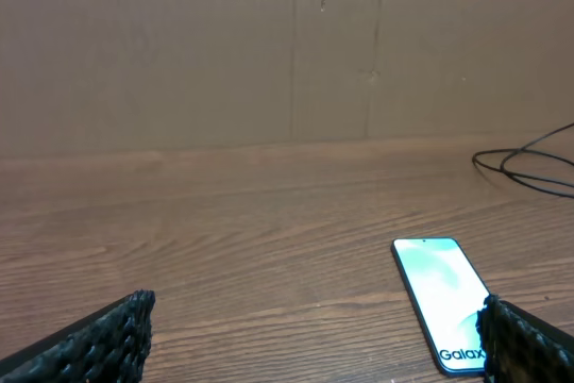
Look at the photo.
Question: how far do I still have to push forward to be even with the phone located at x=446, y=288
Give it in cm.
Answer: about 18.2 centimetres

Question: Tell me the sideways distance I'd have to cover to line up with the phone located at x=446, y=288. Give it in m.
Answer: right: 0.118 metres

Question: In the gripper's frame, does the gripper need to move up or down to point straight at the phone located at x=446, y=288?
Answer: down

